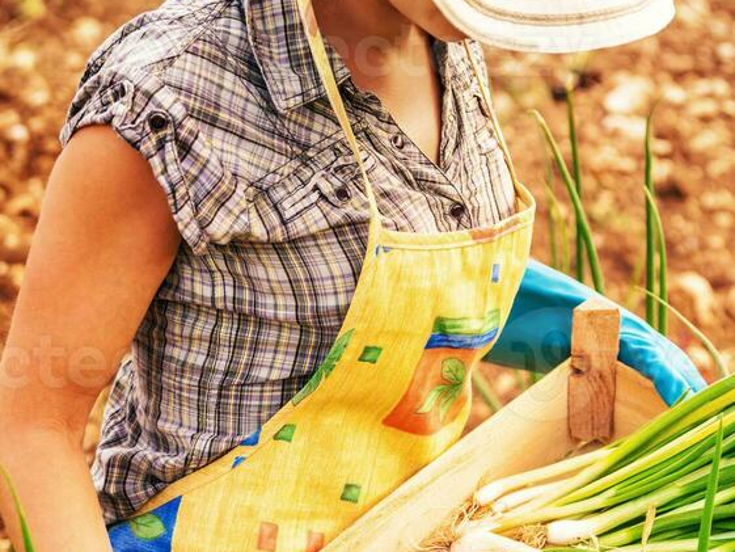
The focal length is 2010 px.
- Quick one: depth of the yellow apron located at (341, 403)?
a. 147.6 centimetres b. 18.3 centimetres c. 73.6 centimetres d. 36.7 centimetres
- a
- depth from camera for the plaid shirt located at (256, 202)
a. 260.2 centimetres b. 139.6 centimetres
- b
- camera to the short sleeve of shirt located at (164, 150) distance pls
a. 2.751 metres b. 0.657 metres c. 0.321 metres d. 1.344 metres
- d
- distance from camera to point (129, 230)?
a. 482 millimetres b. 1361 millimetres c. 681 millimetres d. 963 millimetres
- b
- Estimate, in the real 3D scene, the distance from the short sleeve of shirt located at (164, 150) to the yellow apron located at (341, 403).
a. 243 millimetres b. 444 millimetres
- a
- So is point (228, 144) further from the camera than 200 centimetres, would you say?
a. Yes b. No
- b
